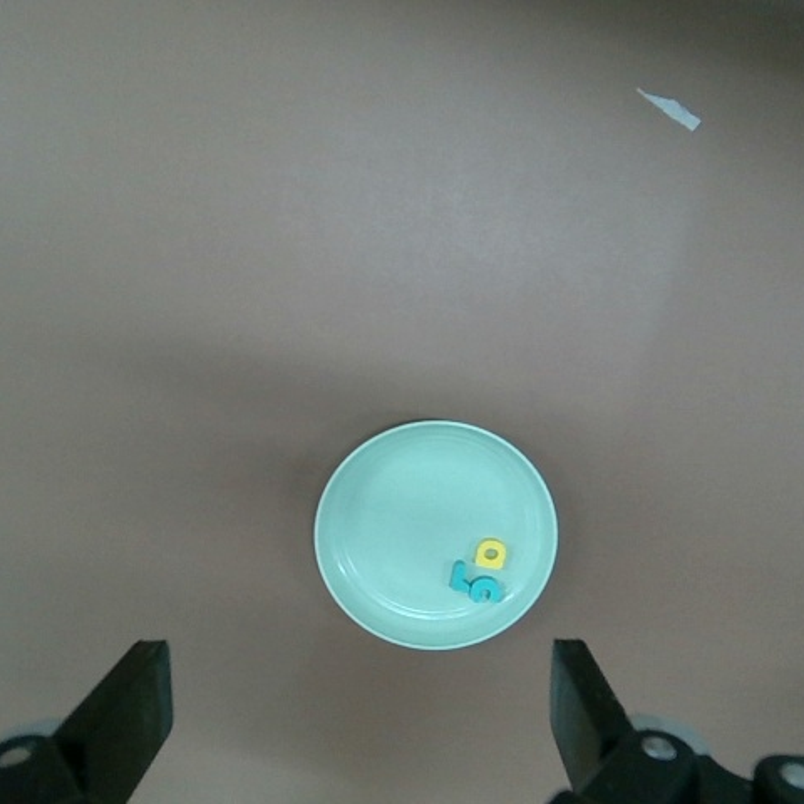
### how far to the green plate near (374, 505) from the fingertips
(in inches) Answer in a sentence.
The distance separating the green plate near (374, 505) from the fingertips is 15 in.

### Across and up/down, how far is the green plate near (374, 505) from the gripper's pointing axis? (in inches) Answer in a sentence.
In the end effector's frame, pointing the fingers straight at the green plate near (374, 505) calls for a shift of 1 in left and 2 in down.

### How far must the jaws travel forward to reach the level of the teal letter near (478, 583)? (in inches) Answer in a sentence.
The axial distance from the jaws to the teal letter near (478, 583) is 15 in.

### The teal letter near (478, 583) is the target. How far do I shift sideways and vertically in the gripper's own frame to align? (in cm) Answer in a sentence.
To line the gripper up with the teal letter near (478, 583) in its own frame, it should move 7 cm right and 12 cm down.

